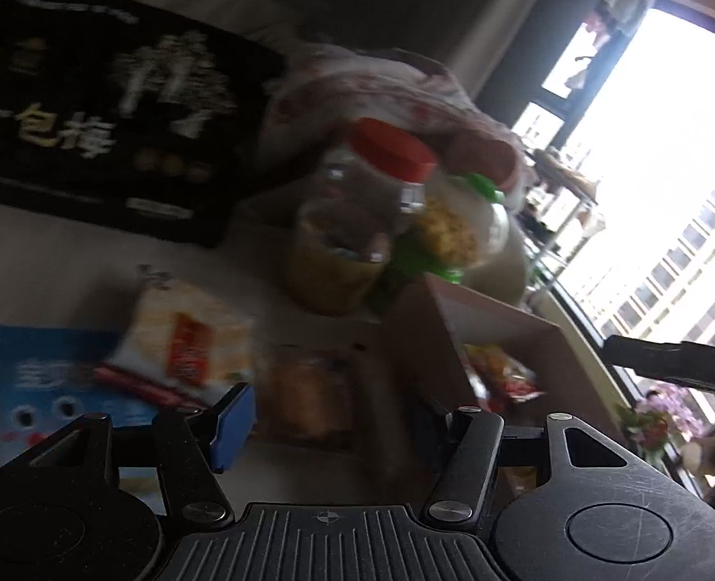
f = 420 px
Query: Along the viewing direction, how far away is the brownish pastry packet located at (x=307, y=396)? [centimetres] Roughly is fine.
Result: 22 centimetres.
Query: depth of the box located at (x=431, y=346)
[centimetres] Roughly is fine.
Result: 28 centimetres.
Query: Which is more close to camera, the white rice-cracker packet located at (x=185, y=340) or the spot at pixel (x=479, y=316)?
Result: The white rice-cracker packet located at (x=185, y=340).
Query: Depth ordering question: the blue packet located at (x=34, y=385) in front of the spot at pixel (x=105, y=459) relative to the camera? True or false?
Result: False.
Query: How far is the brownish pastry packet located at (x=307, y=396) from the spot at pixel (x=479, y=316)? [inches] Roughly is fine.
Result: 7 inches.
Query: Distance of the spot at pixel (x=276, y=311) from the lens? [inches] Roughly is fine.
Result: 12 inches.
